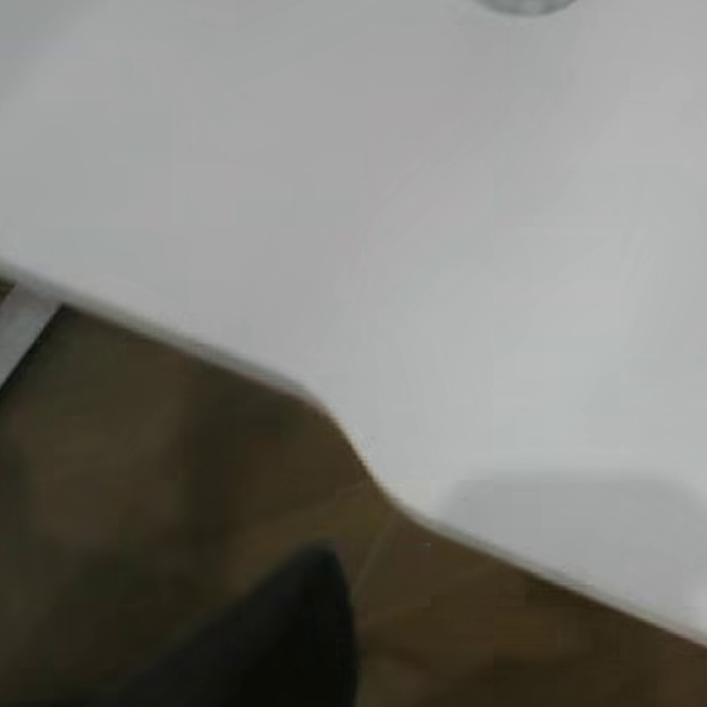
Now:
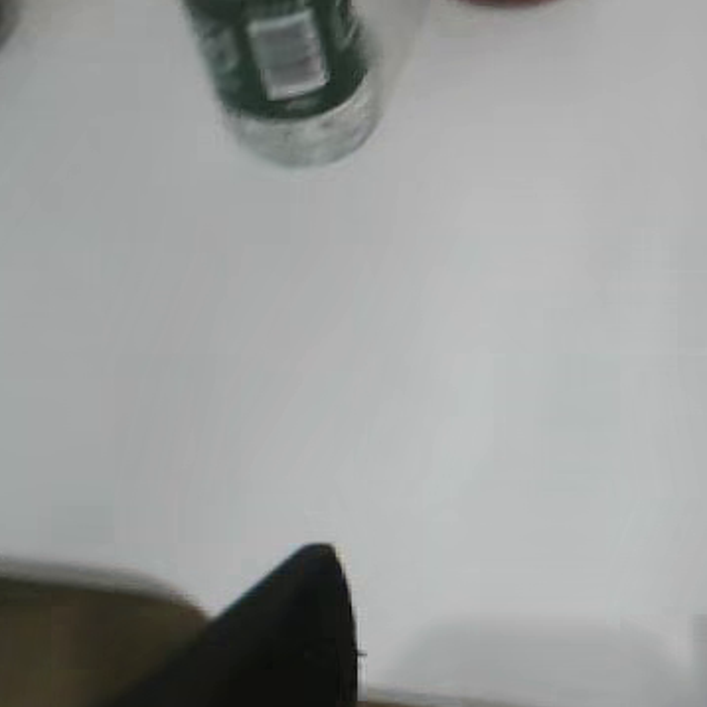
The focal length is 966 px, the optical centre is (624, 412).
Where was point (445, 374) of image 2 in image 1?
[594, 245]
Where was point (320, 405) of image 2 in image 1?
[467, 246]
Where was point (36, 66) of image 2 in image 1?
out of view
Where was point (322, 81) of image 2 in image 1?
out of view
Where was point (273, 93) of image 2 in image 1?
out of view
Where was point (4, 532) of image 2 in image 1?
[152, 294]
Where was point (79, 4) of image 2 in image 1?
out of view
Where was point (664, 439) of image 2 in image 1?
out of view
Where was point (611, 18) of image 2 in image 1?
out of view
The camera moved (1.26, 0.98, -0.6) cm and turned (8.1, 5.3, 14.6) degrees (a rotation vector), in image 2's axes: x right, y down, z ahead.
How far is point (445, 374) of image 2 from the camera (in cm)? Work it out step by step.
In image 1: (594, 245)
Lens distortion: small
Without the rotation = (594, 245) rotated by (-8.1, -5.3, -14.6) degrees = (482, 405)
Disparity in x = 482 − 445 = 37 px
Pixels from centre = 482 − 624 = -142 px
Depth = (focal length × move right − pixels from centre × move ahead) ÷ disparity = (966 × 1.26 − (-142) × (-0.6)) ÷ 37 = (1217.16 − 85.2) ÷ 37 = 1131.96 ÷ 37 = 30.6 cm
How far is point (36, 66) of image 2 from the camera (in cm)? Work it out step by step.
In image 1: out of view, so can't triangulate
Depth by eye ≈ 37.6 cm
